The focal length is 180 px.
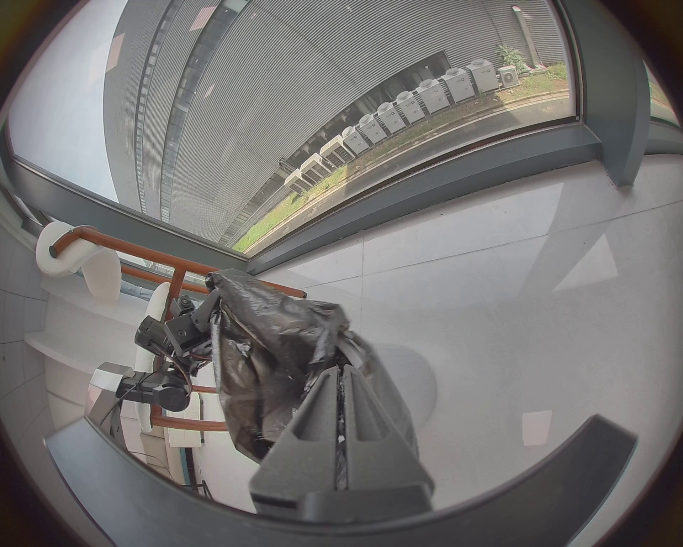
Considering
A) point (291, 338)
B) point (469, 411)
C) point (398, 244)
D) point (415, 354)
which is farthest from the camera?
point (398, 244)

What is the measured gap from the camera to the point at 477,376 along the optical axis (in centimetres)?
24.7

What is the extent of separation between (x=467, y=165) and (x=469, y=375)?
0.425 meters

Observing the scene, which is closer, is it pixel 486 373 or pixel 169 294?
pixel 486 373

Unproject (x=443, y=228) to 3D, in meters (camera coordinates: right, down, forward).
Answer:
(0.231, -0.102, 0.374)

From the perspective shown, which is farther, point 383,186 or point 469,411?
point 383,186

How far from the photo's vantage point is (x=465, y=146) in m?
0.325

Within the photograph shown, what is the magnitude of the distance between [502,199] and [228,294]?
507 mm

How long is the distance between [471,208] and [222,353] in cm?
49.0

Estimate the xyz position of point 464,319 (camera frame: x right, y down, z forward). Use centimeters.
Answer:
(22.9, 8.4, 29.6)

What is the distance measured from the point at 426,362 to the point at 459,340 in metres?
0.075

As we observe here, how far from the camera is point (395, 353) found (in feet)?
1.205

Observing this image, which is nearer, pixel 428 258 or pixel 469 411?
pixel 469 411

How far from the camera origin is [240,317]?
0.155 meters

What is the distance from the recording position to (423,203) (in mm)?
411

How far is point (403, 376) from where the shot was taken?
0.338 m

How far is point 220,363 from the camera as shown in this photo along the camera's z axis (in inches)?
5.16

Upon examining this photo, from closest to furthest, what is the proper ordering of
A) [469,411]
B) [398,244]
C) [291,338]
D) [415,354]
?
[291,338] → [469,411] → [415,354] → [398,244]

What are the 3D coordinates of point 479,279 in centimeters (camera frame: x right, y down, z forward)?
(26.3, 0.9, 29.6)

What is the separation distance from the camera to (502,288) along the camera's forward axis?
0.263 m

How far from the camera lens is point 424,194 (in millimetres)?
390

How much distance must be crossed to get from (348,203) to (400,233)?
0.678 ft

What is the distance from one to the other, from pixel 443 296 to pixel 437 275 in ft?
0.157
